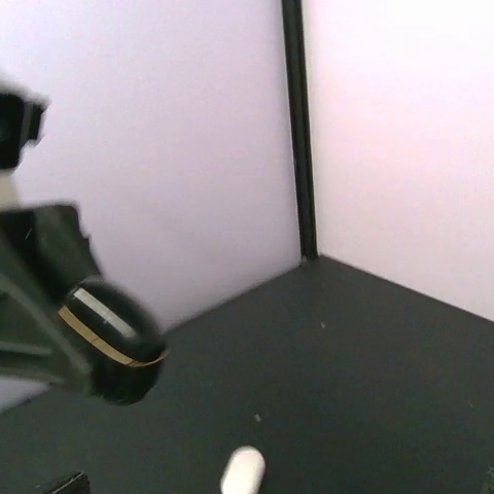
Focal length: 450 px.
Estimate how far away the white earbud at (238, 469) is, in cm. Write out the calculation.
Actual size ≈ 4.5 cm
Endpoints: (224, 469), (265, 469)
Apparent size = 265 - 224 = 41 px
Depth = focal length × actual size / apparent size = 450 × 4.5 / 41 = 49.4 cm
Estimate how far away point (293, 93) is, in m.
0.915
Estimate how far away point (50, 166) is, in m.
0.675
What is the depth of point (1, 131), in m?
0.193
